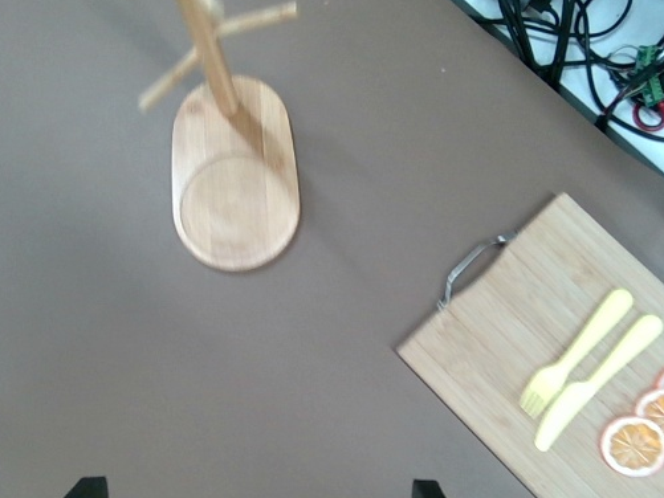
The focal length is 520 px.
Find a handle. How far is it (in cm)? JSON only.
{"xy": [615, 305], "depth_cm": 50.3}
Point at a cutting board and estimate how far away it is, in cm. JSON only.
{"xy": [477, 351], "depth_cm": 51.3}
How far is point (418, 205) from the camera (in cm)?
55.0
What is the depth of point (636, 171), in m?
0.538
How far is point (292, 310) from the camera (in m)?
0.545
